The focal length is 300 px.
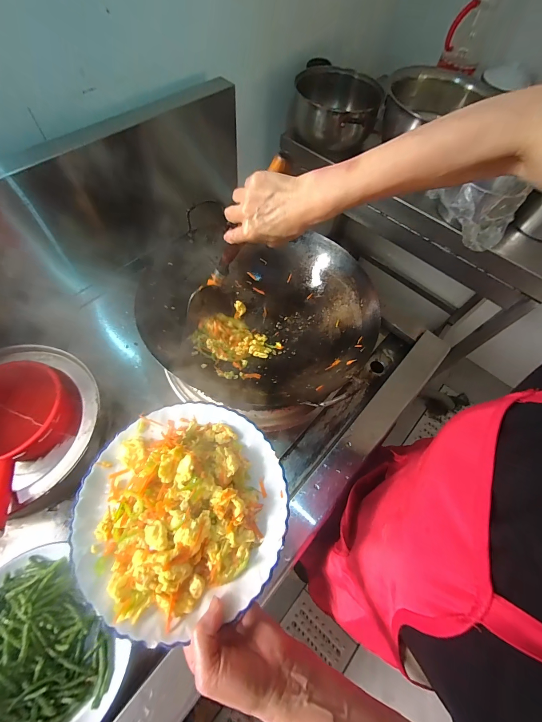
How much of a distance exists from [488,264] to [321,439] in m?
0.566

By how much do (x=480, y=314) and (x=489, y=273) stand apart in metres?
0.821

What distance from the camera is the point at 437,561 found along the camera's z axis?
222 mm

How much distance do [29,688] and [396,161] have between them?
0.773 metres

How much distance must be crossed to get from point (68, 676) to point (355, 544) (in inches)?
16.87

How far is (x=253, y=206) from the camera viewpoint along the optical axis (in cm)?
37.6

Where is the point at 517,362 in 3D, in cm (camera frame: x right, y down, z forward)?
(113.9, 0.5, 136.9)

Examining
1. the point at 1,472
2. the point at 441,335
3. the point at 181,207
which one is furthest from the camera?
the point at 441,335

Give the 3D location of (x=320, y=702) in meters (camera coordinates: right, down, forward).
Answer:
(0.045, 0.310, 0.268)

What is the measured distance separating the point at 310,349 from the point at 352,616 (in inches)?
17.57

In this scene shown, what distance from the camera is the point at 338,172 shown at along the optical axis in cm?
33.9

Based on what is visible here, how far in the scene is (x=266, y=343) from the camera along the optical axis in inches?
24.99

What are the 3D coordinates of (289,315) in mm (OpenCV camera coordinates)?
(41, -101, 664)

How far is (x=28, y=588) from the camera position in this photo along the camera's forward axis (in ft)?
1.416

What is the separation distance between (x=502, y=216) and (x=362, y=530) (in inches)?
27.87

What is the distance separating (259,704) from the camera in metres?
0.257

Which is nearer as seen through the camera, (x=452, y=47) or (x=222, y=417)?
(x=222, y=417)

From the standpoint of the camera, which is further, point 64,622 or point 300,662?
point 64,622

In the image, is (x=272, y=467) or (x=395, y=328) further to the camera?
(x=395, y=328)

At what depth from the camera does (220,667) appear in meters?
0.261

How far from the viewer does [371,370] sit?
2.311 feet

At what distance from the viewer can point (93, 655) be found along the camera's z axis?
0.419 m

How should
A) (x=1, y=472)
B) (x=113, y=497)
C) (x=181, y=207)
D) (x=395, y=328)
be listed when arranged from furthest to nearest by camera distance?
(x=181, y=207)
(x=395, y=328)
(x=1, y=472)
(x=113, y=497)
